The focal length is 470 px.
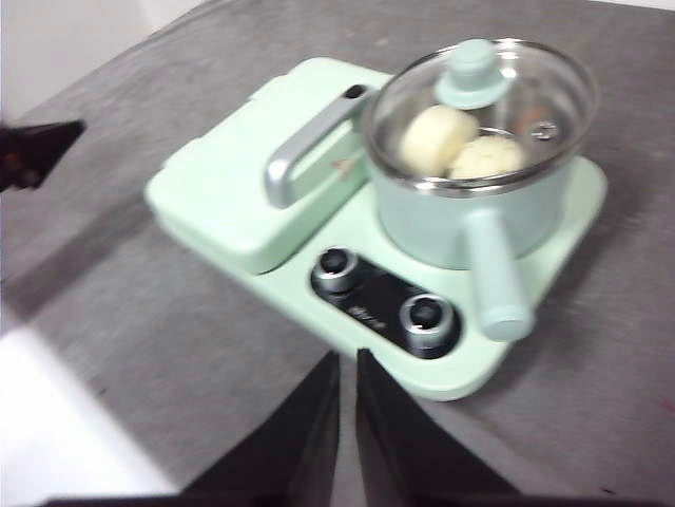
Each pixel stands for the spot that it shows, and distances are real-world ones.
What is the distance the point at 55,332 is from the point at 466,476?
1.643 feet

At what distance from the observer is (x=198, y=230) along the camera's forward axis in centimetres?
40.3

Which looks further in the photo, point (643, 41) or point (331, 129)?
point (643, 41)

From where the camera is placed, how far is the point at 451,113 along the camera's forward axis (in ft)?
1.18

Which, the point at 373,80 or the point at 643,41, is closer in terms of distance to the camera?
the point at 373,80

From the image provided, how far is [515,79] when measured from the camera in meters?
0.34

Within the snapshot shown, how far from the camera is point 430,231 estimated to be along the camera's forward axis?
338 mm

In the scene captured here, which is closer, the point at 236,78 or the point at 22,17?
the point at 236,78

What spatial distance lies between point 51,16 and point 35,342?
42.92 inches

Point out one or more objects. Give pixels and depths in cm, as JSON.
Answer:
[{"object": "ridged white bun", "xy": [487, 158], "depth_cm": 34.0}, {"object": "steamer", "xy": [464, 217], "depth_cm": 31.4}, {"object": "smooth cream roll", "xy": [435, 141], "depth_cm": 35.7}]

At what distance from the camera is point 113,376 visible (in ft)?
1.39

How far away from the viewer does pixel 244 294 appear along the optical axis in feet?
1.49

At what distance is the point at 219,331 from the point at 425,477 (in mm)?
387

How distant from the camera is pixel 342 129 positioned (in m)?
0.42

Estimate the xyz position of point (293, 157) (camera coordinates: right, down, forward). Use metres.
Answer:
(-0.042, -0.075, 0.377)

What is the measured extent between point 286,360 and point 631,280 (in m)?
0.29

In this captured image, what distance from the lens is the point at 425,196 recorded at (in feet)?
1.03

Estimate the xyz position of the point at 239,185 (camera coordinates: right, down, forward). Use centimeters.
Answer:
(-9.3, -5.9, 41.7)
